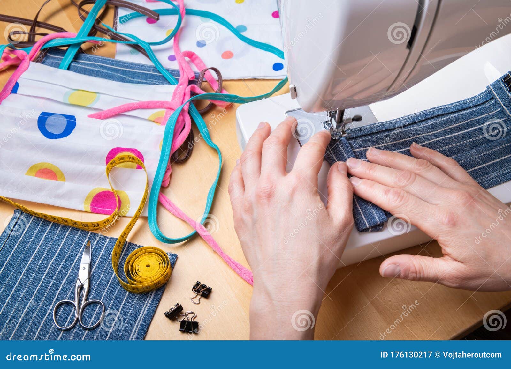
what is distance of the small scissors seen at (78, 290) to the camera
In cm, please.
59.5 centimeters
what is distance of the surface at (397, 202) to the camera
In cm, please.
55.5 centimeters
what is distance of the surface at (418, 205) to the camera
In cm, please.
55.4 centimeters
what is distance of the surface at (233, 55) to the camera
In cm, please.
79.3 centimeters
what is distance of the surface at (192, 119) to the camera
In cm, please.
72.9 centimeters
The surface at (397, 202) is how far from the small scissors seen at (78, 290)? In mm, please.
338 millimeters
